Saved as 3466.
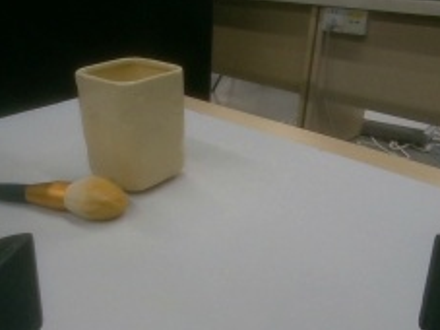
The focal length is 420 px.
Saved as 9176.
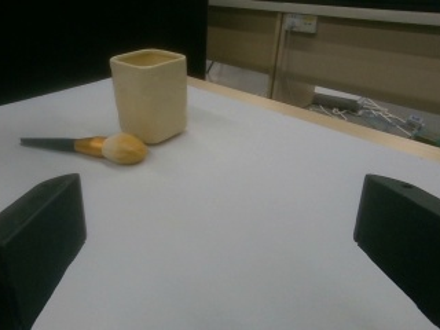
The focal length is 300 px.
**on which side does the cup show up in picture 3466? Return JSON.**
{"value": "left"}

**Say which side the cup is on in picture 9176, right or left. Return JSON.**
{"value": "left"}

